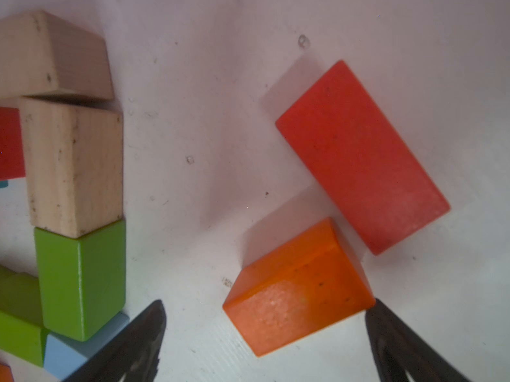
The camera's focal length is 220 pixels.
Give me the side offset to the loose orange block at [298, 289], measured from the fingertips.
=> About 1.2 cm to the right.
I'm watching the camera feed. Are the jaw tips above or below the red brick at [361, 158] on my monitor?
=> The jaw tips appear below the red brick at [361, 158] in the image.
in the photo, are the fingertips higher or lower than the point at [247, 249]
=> In the photo, the fingertips appear lower than the point at [247, 249].
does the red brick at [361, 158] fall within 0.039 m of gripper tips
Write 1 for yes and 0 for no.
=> 0
